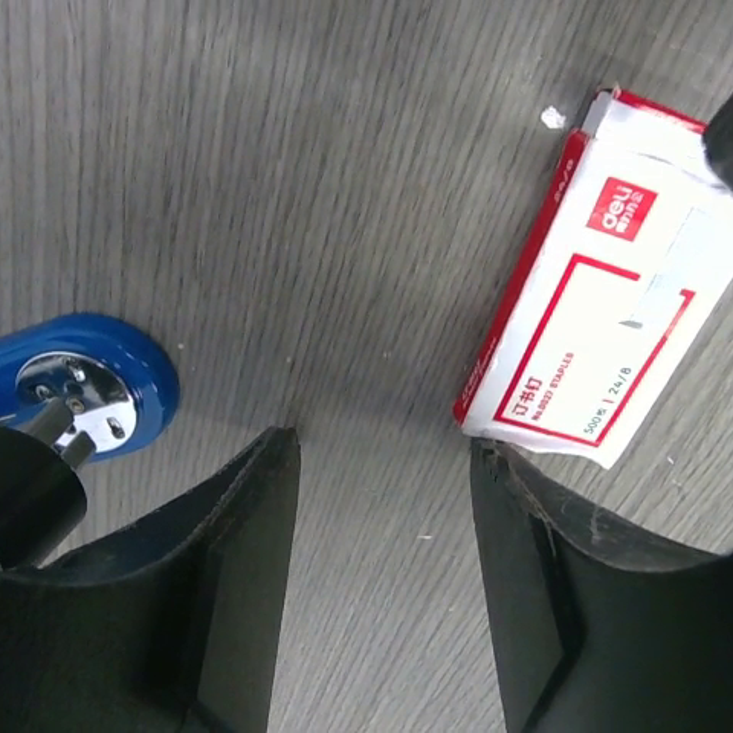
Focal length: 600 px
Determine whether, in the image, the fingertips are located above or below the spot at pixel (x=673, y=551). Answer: Above
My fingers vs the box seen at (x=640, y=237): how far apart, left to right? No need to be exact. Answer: Right 50 millimeters
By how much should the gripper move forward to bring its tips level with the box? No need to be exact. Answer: Around 10 millimeters
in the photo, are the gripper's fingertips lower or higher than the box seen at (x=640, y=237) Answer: Lower
